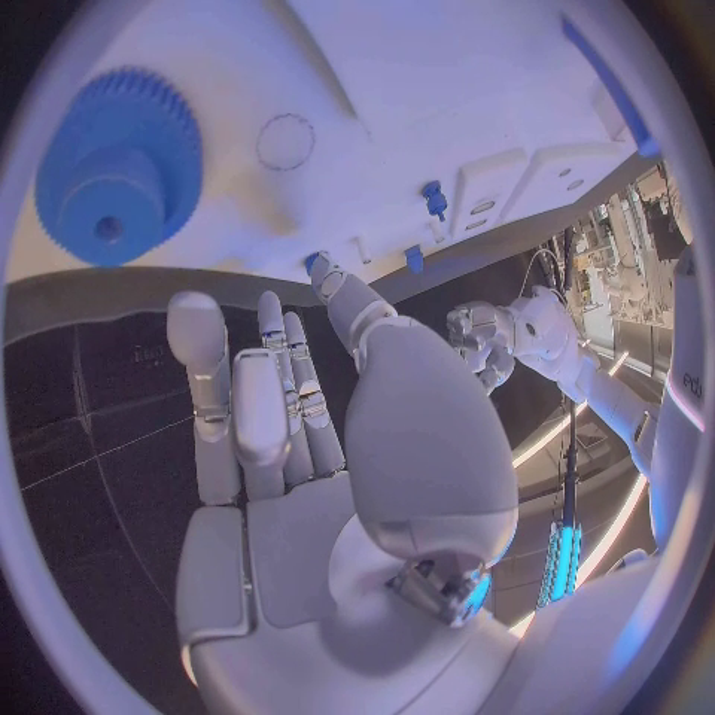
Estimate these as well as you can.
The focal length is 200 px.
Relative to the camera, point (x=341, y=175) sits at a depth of 8 centimeters.
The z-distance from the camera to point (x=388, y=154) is 8 centimeters.
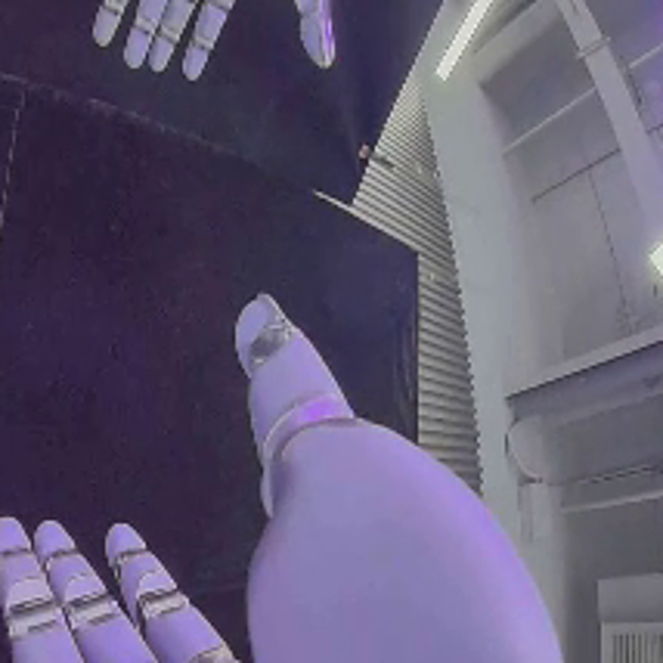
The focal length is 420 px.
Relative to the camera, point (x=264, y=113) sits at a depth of 92 centimeters.
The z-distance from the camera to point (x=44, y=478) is 58 centimeters.
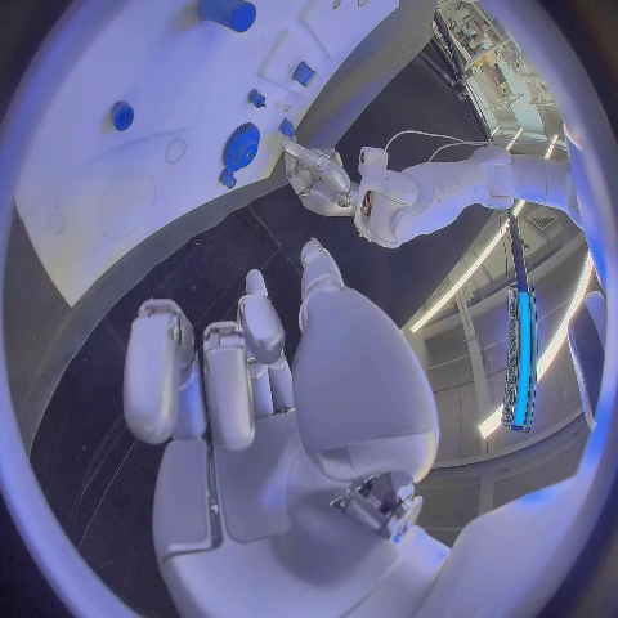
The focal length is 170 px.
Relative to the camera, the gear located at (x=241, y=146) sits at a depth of 17 centimeters.
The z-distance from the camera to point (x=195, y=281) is 64 centimeters.
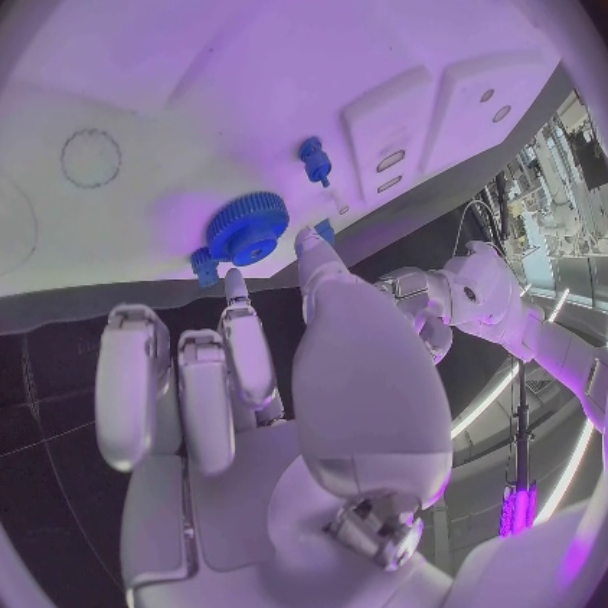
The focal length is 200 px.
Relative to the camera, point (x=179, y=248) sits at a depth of 11 centimeters.
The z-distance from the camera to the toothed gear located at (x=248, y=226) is 11 centimeters.
